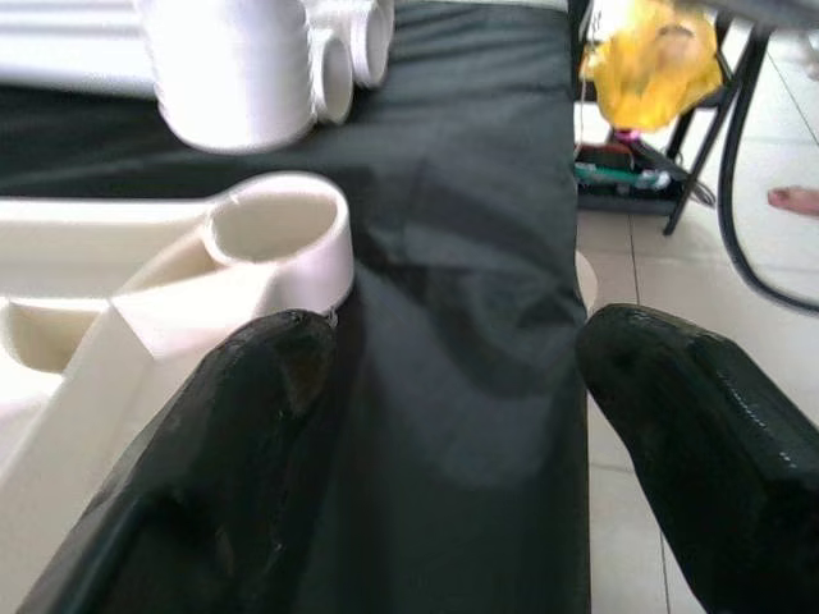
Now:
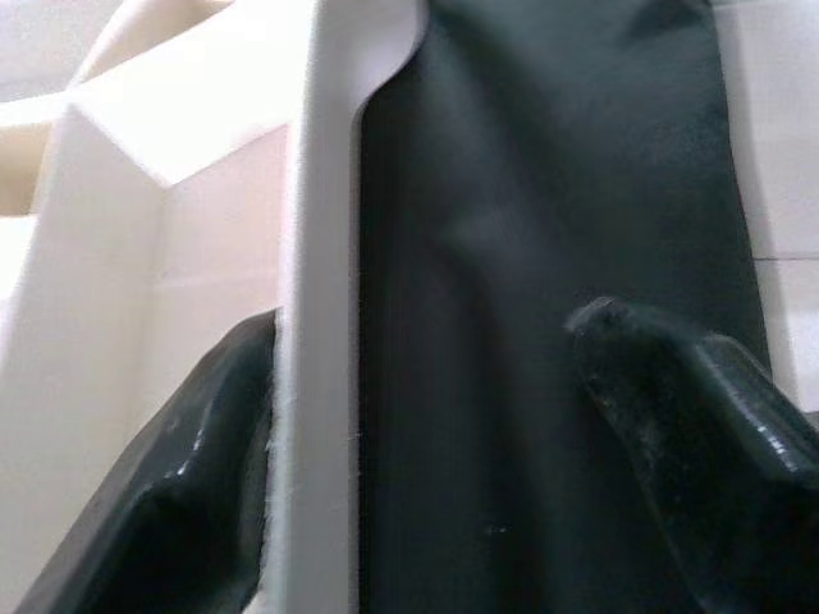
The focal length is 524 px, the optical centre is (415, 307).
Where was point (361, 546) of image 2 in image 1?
out of view
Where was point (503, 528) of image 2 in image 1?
out of view
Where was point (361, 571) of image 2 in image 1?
out of view
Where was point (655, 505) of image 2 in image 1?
on the gripper
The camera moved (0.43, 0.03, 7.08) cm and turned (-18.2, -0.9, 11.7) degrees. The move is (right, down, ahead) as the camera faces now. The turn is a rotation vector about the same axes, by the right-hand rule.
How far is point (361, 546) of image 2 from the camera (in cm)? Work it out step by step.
Same point in image 1: out of view, so can't triangulate
Depth ≈ 9.5 cm
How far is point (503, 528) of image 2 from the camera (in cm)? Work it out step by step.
Same point in image 1: out of view, so can't triangulate
Depth ≈ 9.3 cm
